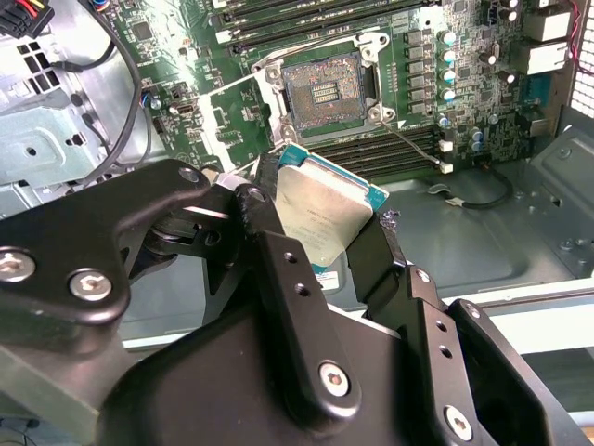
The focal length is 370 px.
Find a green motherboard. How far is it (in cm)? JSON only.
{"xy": [337, 73], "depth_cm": 27.5}
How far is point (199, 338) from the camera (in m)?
0.07
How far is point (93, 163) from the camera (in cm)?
23.6
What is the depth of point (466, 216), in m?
0.28
